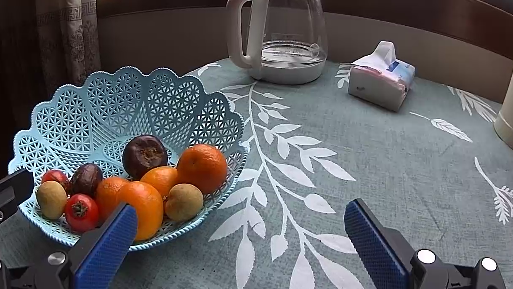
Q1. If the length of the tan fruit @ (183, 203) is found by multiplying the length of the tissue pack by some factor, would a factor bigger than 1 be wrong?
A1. yes

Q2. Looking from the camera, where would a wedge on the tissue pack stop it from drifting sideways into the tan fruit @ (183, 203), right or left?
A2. left

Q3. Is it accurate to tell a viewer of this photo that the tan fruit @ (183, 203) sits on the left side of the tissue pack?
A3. yes

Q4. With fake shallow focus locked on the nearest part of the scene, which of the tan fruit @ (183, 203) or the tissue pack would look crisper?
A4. the tan fruit

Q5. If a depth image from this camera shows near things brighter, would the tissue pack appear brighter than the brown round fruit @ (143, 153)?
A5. no

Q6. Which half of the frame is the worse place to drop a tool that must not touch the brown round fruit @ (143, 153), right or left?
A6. left

